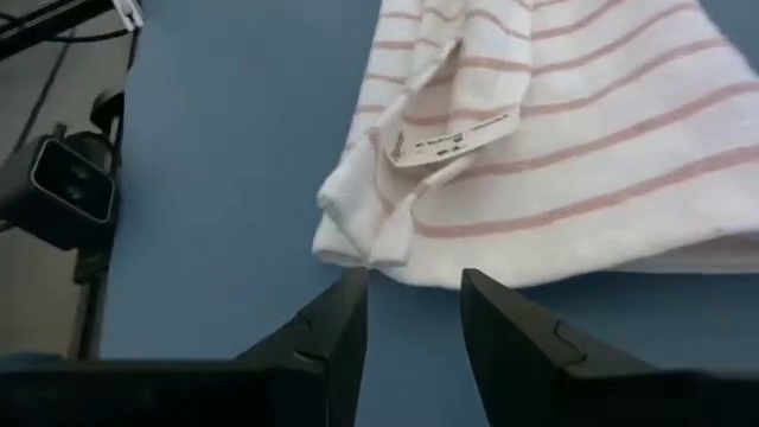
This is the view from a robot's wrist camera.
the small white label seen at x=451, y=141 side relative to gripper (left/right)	right
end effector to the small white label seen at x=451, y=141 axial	0.074 metres
